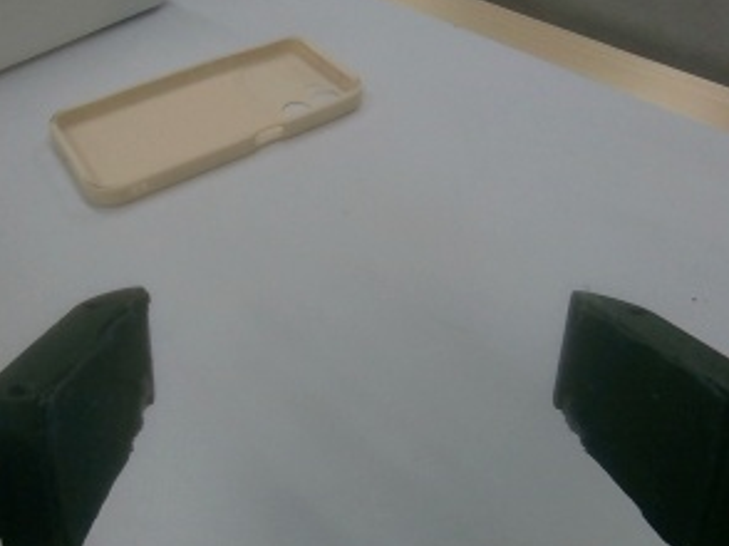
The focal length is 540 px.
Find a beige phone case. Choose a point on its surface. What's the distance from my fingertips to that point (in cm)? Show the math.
Where the fingertips would meet: at (347, 312), depth ~ 11.2 cm
Beige phone case: at (142, 137), depth ~ 30.0 cm
Forward = object depth - fingertip depth = 30.0 - 11.2 = 18.8 cm
Right of the fingertips ~ -9.9 cm
Down from the fingertips ~ -8.6 cm
Straight-line distance = sqrt(forward**2 + right**2 + down**2) = sqrt(18.8**2 + (-9.9)**2 + (-8.6)**2) = 22.9 cm
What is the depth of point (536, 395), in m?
0.21
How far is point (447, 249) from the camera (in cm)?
25.2
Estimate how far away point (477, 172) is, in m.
0.29
